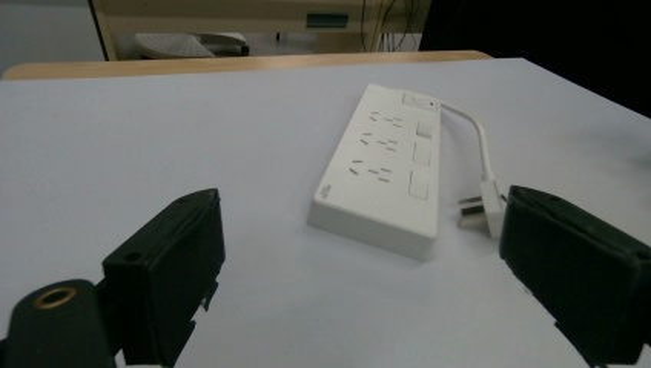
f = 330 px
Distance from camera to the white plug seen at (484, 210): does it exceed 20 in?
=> No.
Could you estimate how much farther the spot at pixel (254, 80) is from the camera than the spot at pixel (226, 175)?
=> 5.3 in.
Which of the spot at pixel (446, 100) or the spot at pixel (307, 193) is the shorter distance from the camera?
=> The spot at pixel (307, 193).
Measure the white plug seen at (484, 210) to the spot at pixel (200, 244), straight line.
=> 9.2 in.
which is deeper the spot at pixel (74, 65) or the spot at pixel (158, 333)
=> The spot at pixel (74, 65).
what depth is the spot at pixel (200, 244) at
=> 3.1 in.
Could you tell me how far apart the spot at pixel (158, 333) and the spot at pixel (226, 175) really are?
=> 8.2 in.
